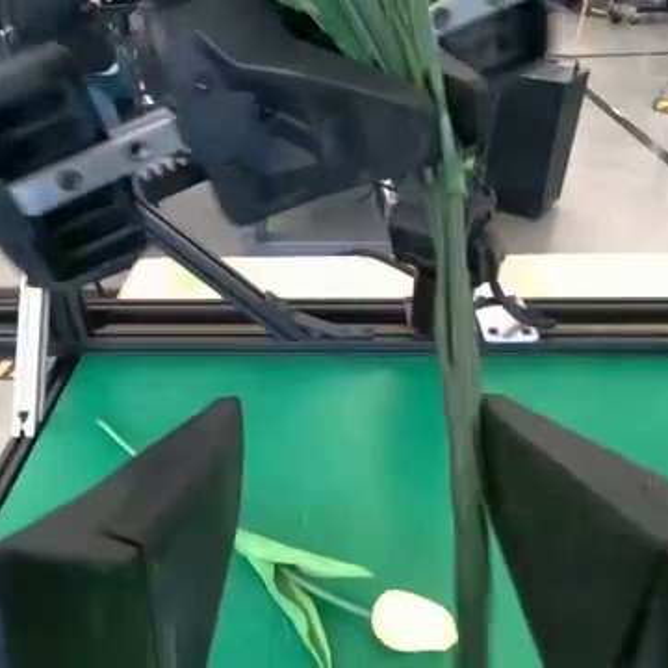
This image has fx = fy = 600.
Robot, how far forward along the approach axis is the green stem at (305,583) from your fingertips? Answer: 21cm.
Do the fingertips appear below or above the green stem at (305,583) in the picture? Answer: Above.
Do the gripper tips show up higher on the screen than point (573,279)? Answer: No.
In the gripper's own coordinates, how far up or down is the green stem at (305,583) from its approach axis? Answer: 24cm down.
